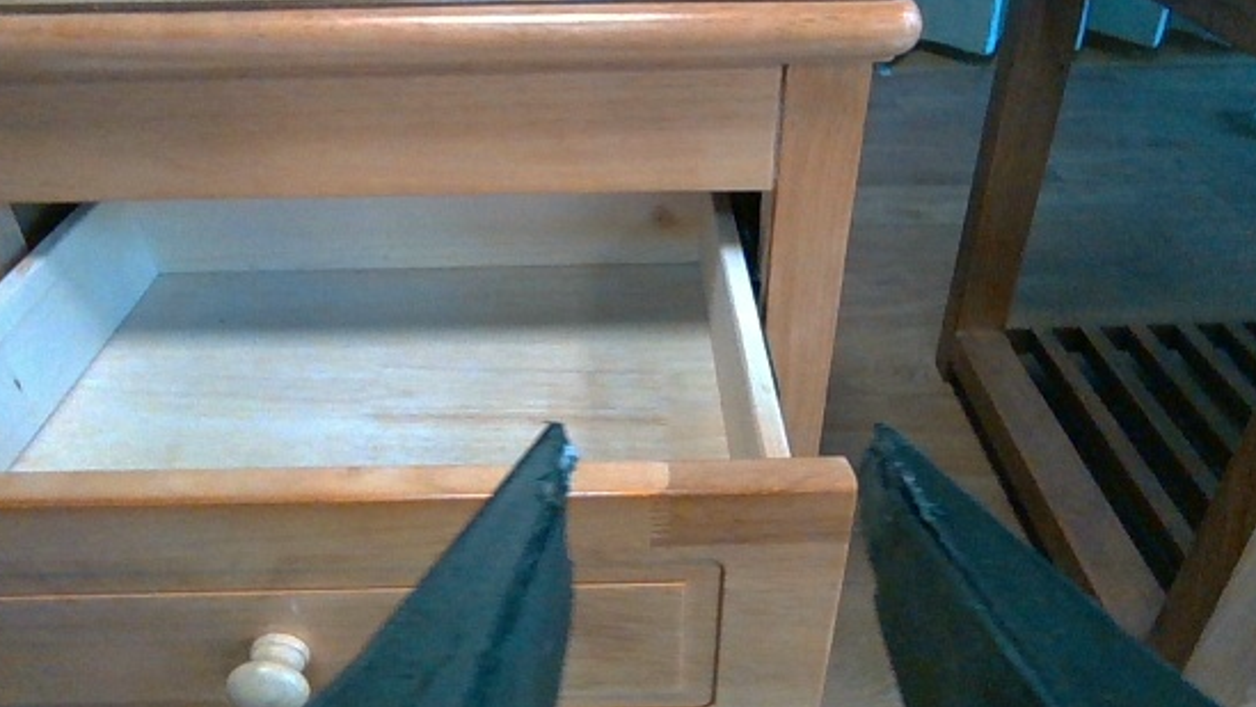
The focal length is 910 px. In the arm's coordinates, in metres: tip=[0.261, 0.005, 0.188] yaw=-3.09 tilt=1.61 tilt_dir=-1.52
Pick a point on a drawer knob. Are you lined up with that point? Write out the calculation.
Drawer knob: pixel (266, 671)
Where the gripper would land if it went straight down: below the image
Offset right in the image: about -0.128 m
Offset up in the image: about 0.110 m
Image right, in the arm's axes = (cos(yaw), sin(yaw)) = (cos(-3.09), sin(-3.09)) = (-0.999, -0.052)
Image up, in the arm's axes = (-sin(yaw), cos(yaw)) = (0.052, -0.999)
Move = offset right * image right + offset up * image up = -0.128 * (-0.999, -0.052) + 0.110 * (0.052, -0.999) = (0.134, -0.103) m
New position = tip + move = (0.261, 0.005) + (0.134, -0.103) = (0.395, -0.098) m
Distance to move = sqrt(0.134^2 + (-0.103)^2) = 0.169 m
Lined up (within 0.02 m)? 0.169 >= 0.02, so no
